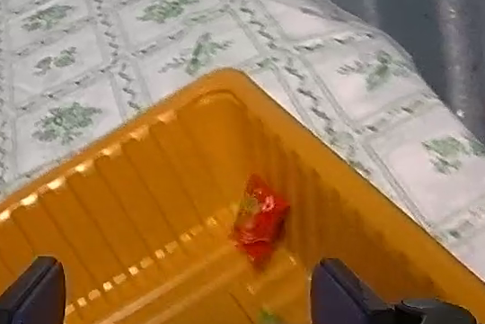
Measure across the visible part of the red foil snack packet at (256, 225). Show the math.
Physical span ≈ 3.6 cm
Edges: (247, 254), (270, 188)
Apparent span = sqrt((270 - 247)^2 + (254 - 188)^2) = 70 px
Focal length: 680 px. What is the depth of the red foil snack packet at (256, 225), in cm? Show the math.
Depth = focal length * physical span / apparent span = 680 * 3.6 / 70 = 35.0 cm
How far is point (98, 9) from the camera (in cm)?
58.9
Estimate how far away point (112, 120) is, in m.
0.455
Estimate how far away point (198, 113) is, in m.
0.342
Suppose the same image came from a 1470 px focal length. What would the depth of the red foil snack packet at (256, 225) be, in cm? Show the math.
Depth = focal length * physical span / apparent span = 1470 * 3.6 / 70 = 75.6 cm
